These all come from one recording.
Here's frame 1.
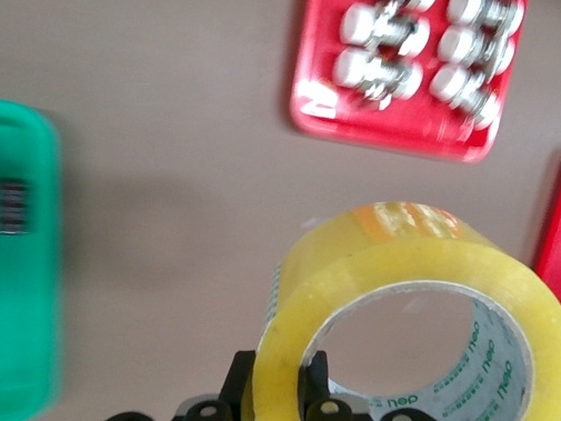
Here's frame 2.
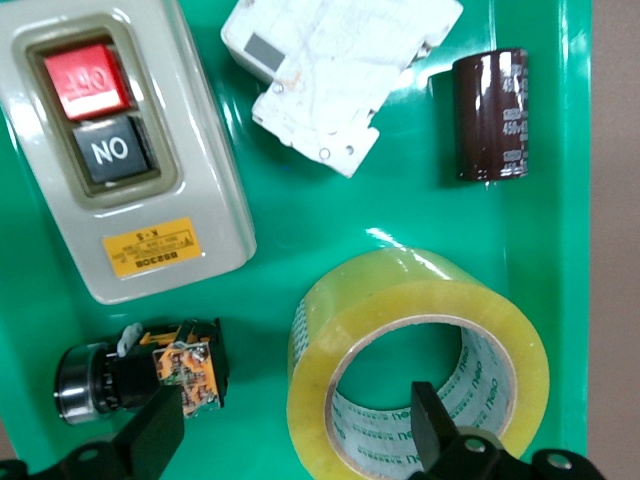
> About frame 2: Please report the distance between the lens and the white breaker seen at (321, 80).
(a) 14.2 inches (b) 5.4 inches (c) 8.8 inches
b
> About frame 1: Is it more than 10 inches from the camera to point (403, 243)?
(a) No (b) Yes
a
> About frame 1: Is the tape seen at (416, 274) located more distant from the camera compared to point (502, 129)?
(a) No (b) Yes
a
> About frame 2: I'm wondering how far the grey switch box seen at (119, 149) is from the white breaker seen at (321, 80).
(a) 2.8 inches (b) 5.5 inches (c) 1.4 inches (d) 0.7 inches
a
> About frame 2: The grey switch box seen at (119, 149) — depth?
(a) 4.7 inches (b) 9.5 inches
a
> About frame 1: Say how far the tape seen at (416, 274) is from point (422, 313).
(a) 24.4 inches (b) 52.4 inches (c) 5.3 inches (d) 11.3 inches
a
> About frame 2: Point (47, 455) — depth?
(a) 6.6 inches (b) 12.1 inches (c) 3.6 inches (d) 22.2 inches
a
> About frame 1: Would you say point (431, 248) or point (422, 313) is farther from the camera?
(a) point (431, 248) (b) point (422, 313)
b
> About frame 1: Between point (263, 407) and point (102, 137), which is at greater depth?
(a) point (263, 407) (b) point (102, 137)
b
